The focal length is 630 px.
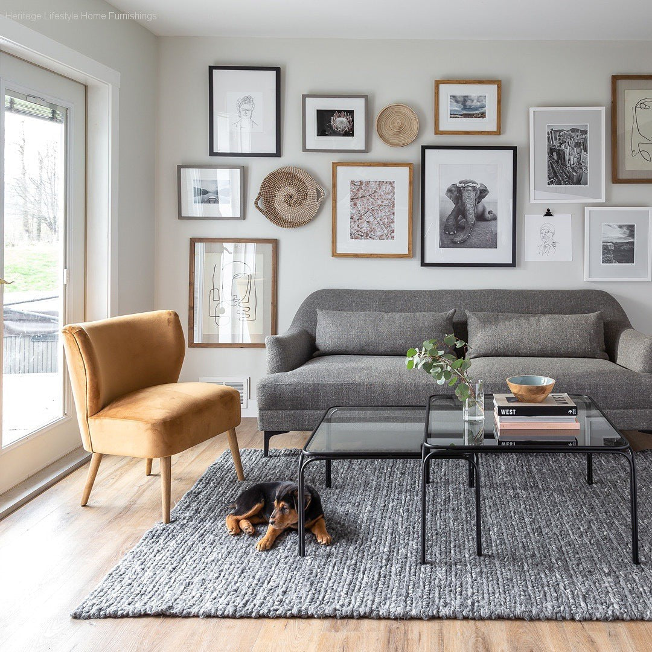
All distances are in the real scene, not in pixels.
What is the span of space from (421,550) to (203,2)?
3.06 metres

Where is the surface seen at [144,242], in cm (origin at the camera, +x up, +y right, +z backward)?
(53, -116, -402)

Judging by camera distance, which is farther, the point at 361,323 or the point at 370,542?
the point at 361,323

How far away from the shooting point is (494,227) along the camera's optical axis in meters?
4.10

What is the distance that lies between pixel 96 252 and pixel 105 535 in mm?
1736

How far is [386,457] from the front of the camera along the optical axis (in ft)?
6.88

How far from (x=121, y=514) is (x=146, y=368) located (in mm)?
684

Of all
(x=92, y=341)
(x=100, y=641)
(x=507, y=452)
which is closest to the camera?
(x=100, y=641)

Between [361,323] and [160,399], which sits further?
[361,323]

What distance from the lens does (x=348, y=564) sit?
209 centimetres

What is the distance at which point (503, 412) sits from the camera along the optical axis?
89.3 inches

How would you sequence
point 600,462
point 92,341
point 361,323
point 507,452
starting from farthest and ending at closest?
1. point 361,323
2. point 600,462
3. point 92,341
4. point 507,452

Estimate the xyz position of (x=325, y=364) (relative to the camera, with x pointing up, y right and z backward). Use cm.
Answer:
(-21, 0, -344)

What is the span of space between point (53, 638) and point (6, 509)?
1.03 metres

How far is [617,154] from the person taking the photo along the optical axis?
4.03m

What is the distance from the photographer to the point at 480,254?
4.11 metres

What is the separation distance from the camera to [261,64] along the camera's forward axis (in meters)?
4.09

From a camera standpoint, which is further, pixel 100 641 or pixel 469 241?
pixel 469 241

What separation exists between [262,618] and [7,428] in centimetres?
171

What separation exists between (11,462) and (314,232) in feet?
7.37

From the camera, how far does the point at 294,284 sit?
421 centimetres

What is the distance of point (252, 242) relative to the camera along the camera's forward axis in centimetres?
417

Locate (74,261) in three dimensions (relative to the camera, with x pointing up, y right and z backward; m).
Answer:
(0.35, -1.36, -3.42)
